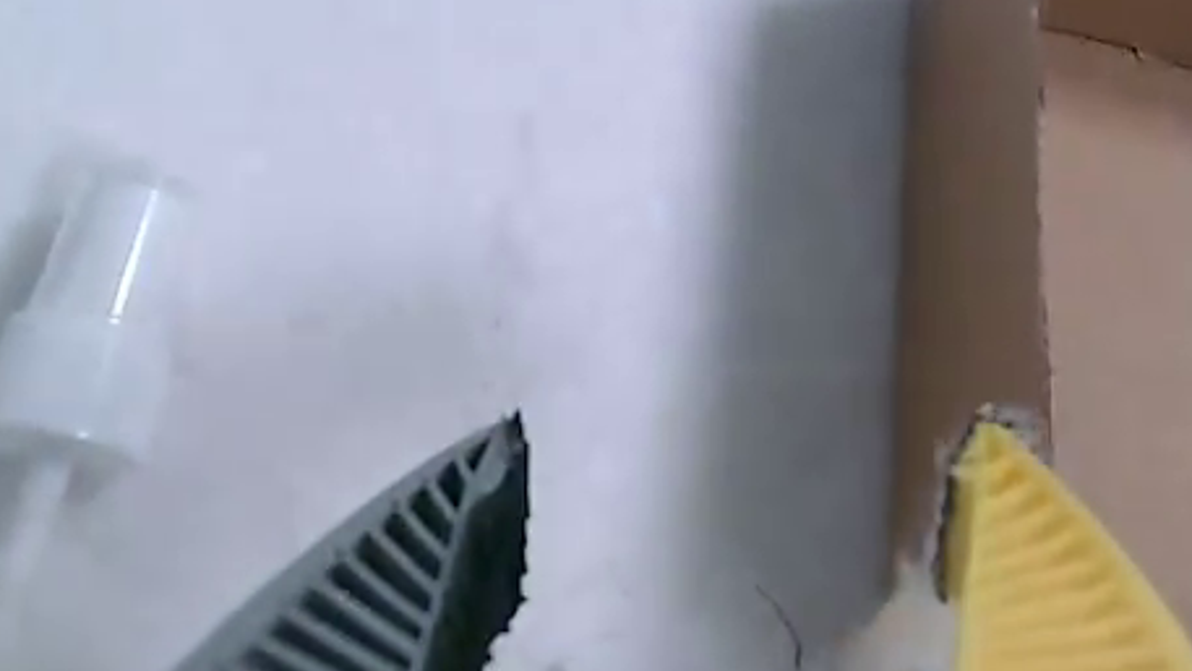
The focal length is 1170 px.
I'm curious how long the small translucent white cap at (74, 392) is. Reply in plain English. -> Somewhere around 0.047m.
How much is the width of the small translucent white cap at (74, 392)? Reply in plain English. -> Roughly 0.021m.
Looking at this photo, is the cardboard box at (1180, 171) or the small translucent white cap at (74, 392) farther from where the picture was taken? Reply in plain English. -> It's the cardboard box.
how far between the small translucent white cap at (74, 392) and the cardboard box at (1180, 171)
Reply in plain English. -> My estimate is 0.223m.
